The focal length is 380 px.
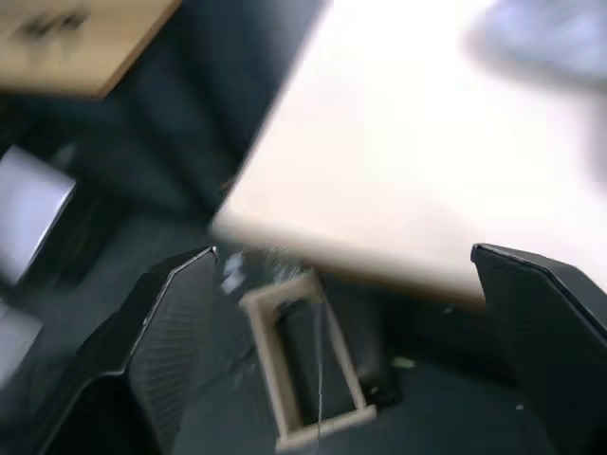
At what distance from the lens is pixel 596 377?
60 mm

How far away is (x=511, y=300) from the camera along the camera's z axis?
3.33 inches

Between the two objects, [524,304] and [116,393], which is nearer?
[116,393]

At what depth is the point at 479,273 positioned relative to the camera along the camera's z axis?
0.327ft

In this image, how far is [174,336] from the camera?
7.2cm

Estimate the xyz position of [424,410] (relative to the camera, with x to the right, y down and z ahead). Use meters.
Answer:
(0.258, 0.393, 0.788)

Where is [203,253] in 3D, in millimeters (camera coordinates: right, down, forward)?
(-26, 7, 97)

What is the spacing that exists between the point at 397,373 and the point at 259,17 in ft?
2.699

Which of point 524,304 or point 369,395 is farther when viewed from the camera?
point 369,395

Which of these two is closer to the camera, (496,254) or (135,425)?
(135,425)

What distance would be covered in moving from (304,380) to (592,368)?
793mm

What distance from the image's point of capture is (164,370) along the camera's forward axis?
0.067 metres

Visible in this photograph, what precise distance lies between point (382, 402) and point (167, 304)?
80.5 centimetres

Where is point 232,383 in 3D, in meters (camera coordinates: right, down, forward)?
(-0.165, 0.367, 0.870)

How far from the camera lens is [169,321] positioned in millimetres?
70

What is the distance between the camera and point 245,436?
0.814m

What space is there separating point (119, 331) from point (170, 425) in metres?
0.021

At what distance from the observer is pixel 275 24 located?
31.81 inches

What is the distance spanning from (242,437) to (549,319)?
885 millimetres

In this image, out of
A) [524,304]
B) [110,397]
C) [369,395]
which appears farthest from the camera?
[369,395]

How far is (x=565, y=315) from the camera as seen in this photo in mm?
66

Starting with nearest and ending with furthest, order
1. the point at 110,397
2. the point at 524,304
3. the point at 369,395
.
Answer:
the point at 110,397
the point at 524,304
the point at 369,395

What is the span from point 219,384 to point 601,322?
925mm
